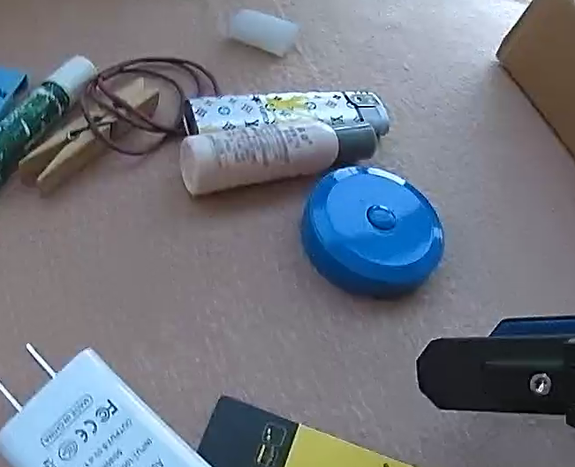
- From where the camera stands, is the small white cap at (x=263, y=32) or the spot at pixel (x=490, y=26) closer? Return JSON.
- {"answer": "small white cap at (x=263, y=32)"}
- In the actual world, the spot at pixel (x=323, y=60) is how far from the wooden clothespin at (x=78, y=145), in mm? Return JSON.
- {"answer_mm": 126}
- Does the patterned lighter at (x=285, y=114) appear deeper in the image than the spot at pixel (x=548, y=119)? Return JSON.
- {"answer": false}
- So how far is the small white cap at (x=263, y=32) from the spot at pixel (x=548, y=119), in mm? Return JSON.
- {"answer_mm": 160}
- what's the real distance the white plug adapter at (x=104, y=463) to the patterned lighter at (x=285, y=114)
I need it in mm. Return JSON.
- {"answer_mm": 142}
